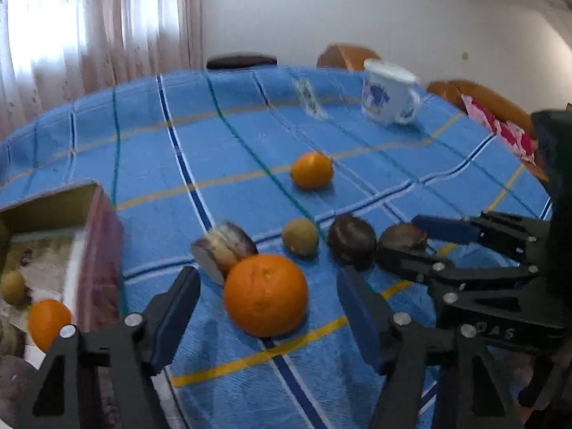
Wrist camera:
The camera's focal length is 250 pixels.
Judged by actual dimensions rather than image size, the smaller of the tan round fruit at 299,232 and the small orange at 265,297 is the tan round fruit.
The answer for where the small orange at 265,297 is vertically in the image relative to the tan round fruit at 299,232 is down.
